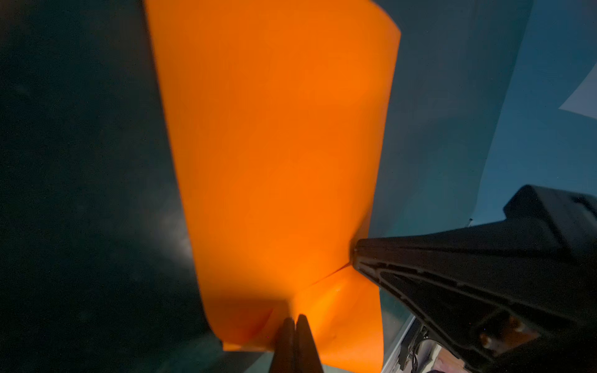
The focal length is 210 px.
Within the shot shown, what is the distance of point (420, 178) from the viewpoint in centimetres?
17.5

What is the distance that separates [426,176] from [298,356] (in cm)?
17.6

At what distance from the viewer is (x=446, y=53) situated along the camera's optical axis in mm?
143

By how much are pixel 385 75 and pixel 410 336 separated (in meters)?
0.364

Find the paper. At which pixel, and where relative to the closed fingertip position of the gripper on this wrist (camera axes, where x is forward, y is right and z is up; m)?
(274, 145), offset (-0.032, -0.006, 0.066)

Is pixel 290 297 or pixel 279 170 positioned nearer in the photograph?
pixel 279 170

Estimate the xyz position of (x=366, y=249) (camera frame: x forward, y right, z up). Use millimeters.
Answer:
(108, 37, -24)

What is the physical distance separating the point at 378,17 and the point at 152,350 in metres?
0.127

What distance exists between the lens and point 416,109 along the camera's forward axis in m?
0.133

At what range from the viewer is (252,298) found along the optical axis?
76 millimetres

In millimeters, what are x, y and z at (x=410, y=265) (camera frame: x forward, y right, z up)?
(94, 52, -28)

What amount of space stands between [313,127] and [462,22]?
0.543 feet

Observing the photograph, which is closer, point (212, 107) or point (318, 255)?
point (212, 107)

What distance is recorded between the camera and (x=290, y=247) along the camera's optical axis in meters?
0.081

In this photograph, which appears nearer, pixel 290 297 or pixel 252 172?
pixel 252 172

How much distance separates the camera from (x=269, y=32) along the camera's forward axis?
53 mm

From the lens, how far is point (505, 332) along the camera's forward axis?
0.268 feet

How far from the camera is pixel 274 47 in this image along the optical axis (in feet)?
0.178
